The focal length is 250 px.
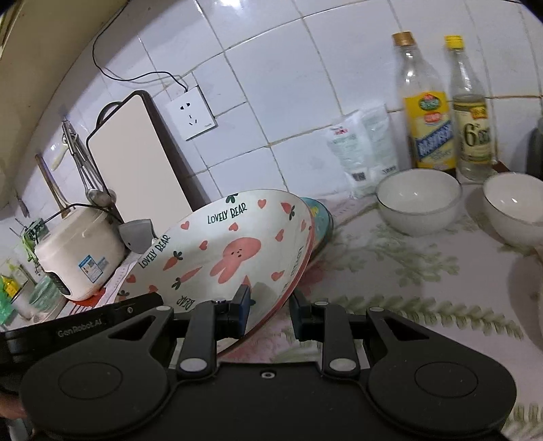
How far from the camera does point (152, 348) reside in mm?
61

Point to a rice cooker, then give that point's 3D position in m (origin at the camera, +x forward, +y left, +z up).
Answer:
(78,251), at (0.521, 0.494, -0.045)

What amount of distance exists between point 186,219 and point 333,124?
30.7 cm

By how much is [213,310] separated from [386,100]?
42.7 cm

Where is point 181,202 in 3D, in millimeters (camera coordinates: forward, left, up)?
(536, 192, 71)

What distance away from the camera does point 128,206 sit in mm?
599

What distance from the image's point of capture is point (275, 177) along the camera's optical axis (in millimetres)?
502

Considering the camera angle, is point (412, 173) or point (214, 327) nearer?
point (214, 327)

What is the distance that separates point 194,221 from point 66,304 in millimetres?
729

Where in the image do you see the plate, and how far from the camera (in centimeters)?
[231, 251], 21.4 centimeters

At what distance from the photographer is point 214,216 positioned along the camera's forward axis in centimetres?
24.5

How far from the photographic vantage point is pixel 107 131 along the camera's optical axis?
495 mm

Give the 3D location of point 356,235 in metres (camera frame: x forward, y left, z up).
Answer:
(0.349, -0.127, -0.002)

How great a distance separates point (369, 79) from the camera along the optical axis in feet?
1.11

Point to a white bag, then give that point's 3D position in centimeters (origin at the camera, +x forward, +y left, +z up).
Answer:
(368, 149), at (37.6, -16.6, 13.9)

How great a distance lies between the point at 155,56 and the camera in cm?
37.9

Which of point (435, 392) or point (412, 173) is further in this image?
point (412, 173)

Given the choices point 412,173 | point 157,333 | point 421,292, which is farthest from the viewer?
point 412,173

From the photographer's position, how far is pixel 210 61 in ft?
1.24

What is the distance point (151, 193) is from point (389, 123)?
20.61 inches
